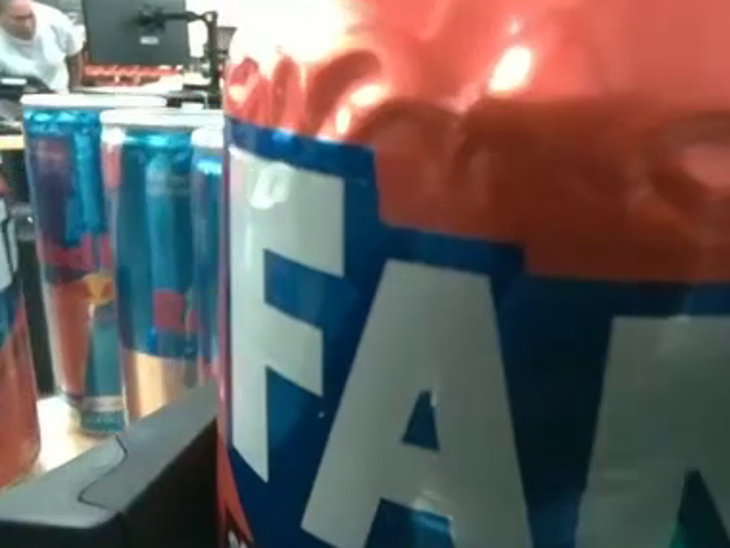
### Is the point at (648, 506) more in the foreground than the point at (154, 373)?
yes

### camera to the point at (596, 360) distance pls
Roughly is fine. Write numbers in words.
five centimetres

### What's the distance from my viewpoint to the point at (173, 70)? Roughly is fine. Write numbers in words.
three hundred twenty-three centimetres

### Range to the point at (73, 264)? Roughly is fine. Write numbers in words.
twenty-four centimetres

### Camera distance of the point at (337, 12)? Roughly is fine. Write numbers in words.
five centimetres

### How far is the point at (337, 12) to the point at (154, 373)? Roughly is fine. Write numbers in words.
sixteen centimetres

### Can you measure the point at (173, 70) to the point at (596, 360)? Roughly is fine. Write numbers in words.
three hundred forty-nine centimetres

